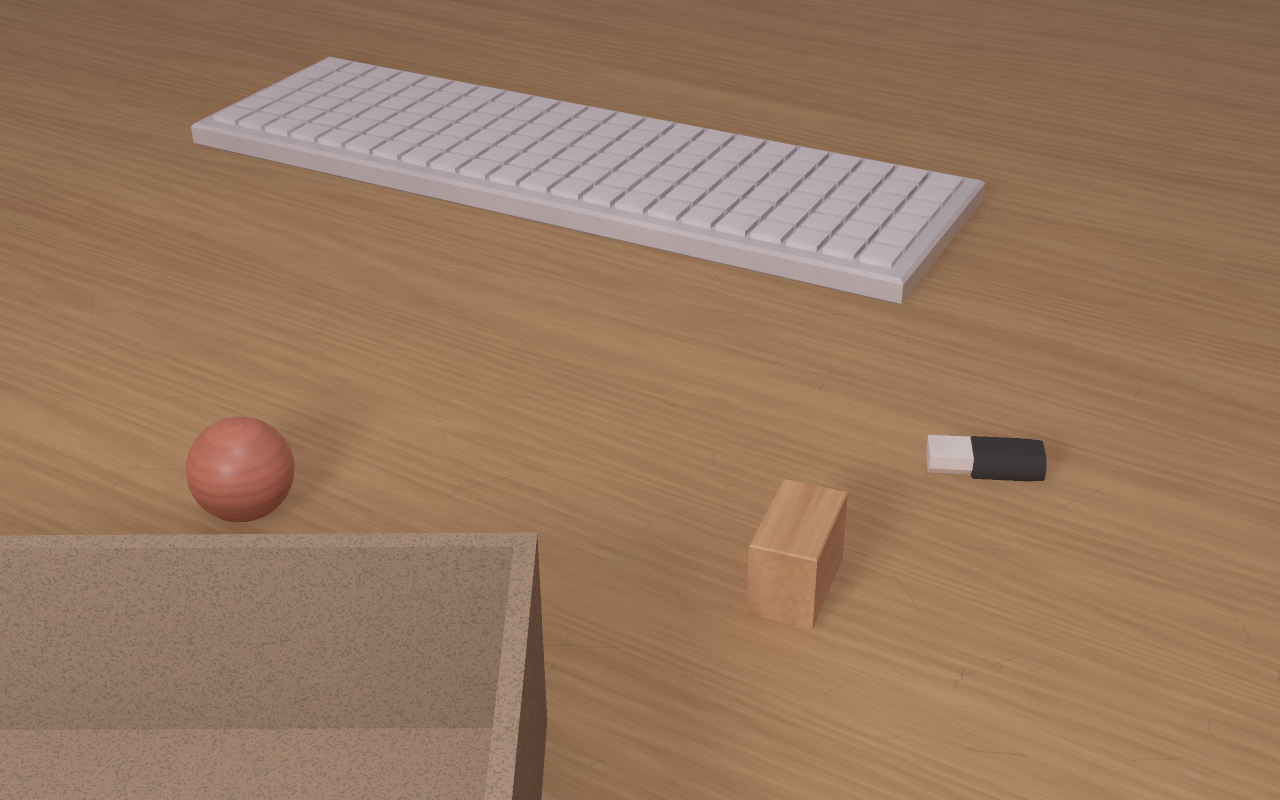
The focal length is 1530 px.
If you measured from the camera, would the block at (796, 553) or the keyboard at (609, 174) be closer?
the block
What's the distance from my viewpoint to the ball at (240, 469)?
0.557 m
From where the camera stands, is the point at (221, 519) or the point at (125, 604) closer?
the point at (125, 604)
